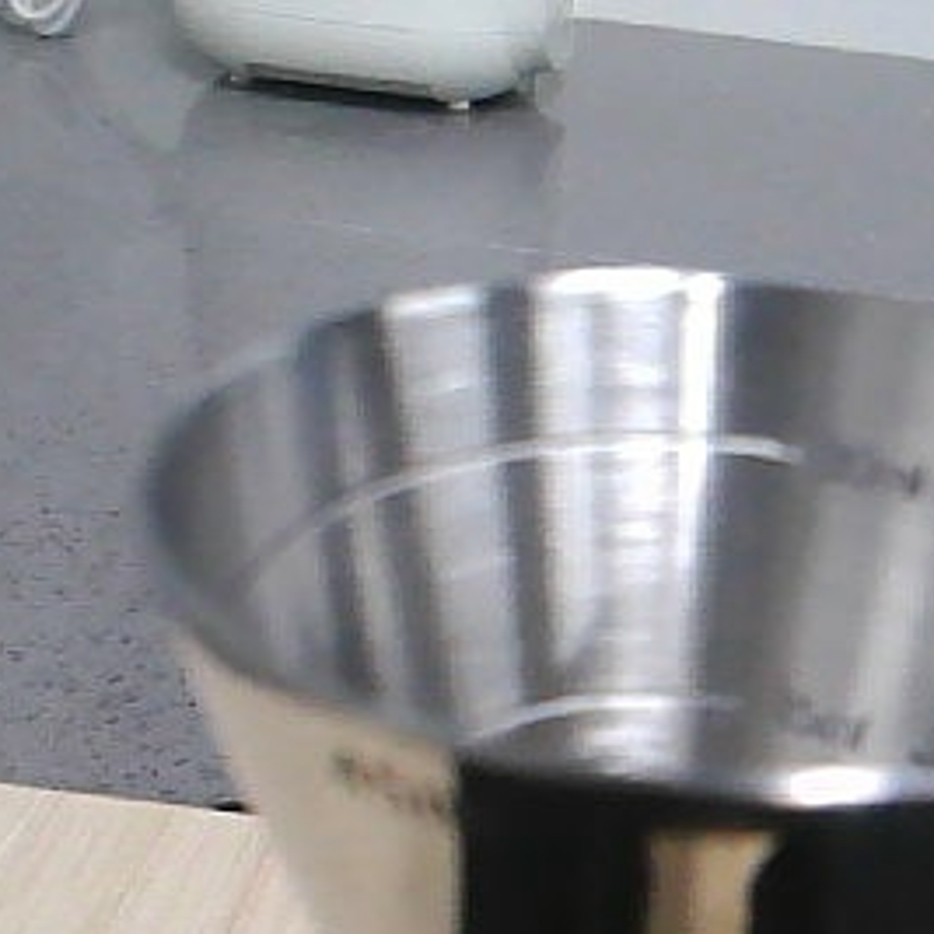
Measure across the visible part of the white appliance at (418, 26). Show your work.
Physical size ≈ 21.2 cm
Edge pixels: (176, 26), (568, 26)
Apparent size = 568 - 176 = 392 px
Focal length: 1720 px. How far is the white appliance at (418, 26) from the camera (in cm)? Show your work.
Distance from the camera = focal length * physical size / apparent size = 1720 * 21.2 / 392 = 93.0 cm
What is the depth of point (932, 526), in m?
0.095
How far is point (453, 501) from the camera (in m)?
0.093
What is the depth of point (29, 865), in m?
0.307
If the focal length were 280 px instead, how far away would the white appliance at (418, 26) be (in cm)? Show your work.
Distance from the camera = focal length * physical size / apparent size = 280 * 21.2 / 392 = 15.1 cm
